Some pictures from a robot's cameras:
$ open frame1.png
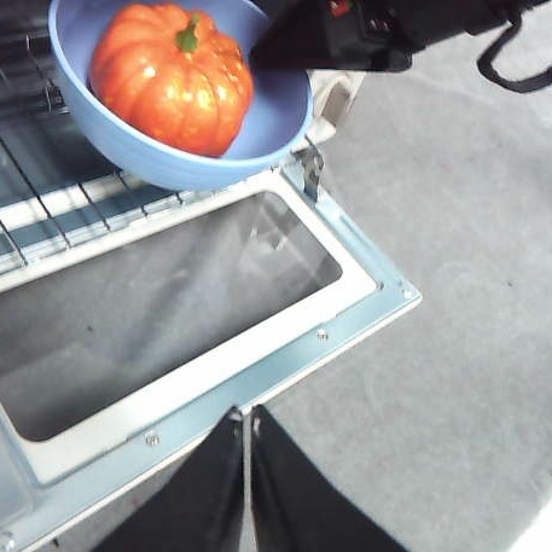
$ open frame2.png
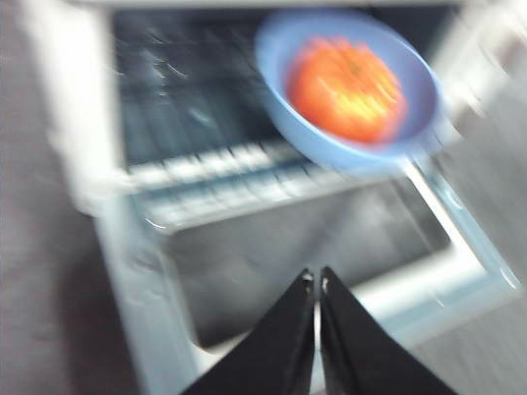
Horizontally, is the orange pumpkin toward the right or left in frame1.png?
left

